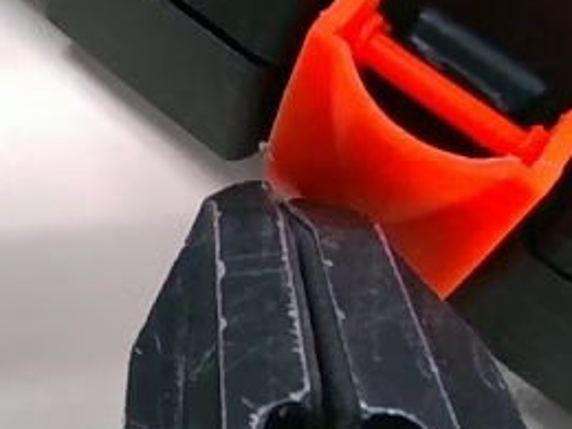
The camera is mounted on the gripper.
Please tell me whether the surface at 430,276 or the surface at 447,366 is farther from the camera.
[A] the surface at 447,366 [B] the surface at 430,276
B
Depth-wise, which is further back, the surface at 388,91 or the surface at 113,108?
[A] the surface at 388,91 [B] the surface at 113,108
B
Is the surface at 214,5 less than 30 centimetres away from where the picture was taken?
[A] No [B] Yes
B
The surface at 102,115 or the surface at 551,172: which one is nearer the camera?
[A] the surface at 102,115 [B] the surface at 551,172
B
